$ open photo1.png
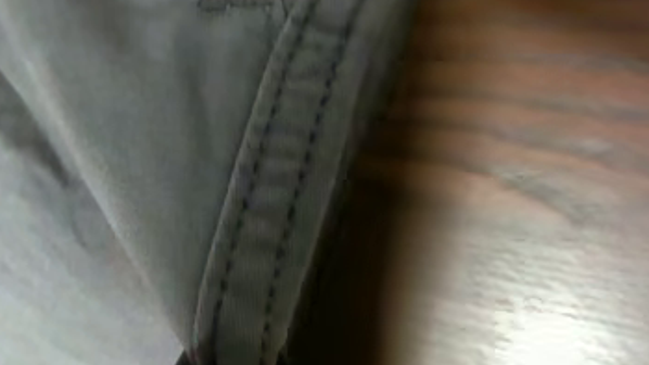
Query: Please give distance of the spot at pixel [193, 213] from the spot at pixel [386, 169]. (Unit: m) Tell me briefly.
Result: Roughly 0.072 m.
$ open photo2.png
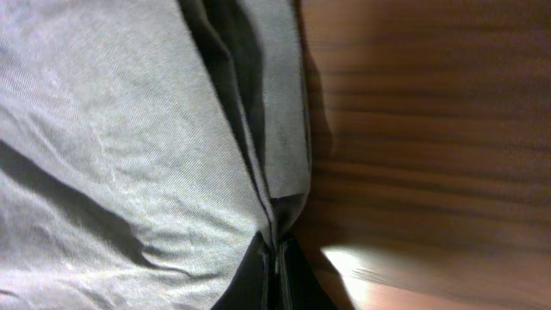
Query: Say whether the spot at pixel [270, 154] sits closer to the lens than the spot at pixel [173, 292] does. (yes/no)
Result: Yes.
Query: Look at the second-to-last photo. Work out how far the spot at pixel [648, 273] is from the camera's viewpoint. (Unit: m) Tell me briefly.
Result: 0.180 m.
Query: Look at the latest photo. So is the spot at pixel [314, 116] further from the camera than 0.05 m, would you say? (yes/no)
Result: Yes.
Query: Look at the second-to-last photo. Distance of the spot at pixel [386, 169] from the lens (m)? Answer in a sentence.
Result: It's 0.205 m away.
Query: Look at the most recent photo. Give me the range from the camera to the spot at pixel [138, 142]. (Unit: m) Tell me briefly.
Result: Roughly 0.106 m.
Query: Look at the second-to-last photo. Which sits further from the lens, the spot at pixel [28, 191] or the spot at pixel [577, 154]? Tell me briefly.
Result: The spot at pixel [28, 191], by depth.
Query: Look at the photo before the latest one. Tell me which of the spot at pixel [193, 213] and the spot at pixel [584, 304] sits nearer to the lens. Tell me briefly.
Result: The spot at pixel [584, 304], it seems.
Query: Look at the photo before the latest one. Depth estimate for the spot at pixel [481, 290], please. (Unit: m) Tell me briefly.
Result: About 0.200 m.
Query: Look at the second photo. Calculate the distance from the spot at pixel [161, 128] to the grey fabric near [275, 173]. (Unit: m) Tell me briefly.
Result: Looks like 0.045 m.
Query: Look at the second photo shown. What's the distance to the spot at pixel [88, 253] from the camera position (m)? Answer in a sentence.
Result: The camera is 0.136 m from the spot at pixel [88, 253].
